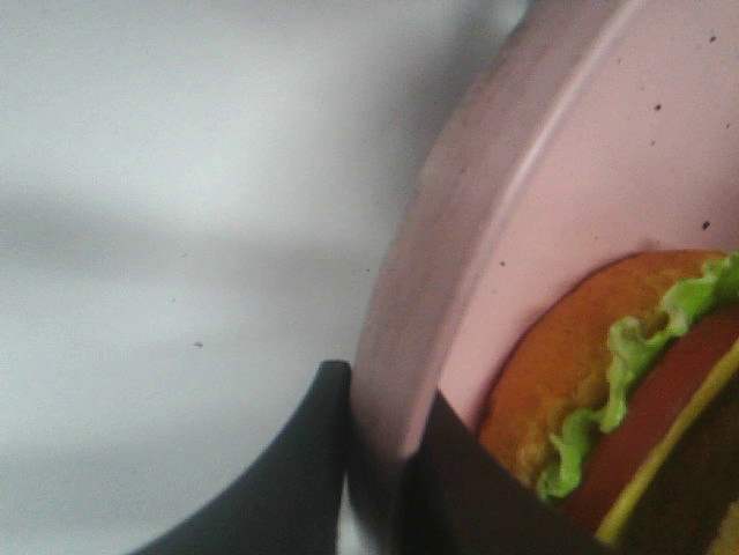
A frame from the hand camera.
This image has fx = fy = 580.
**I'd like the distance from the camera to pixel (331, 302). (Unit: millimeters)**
196 mm.

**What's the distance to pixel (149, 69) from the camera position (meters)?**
0.145 m.

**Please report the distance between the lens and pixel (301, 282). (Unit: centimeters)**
18.7 cm.

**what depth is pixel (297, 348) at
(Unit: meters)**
0.193 m.

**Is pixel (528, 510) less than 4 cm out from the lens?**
No.

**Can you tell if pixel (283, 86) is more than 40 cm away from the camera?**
No.

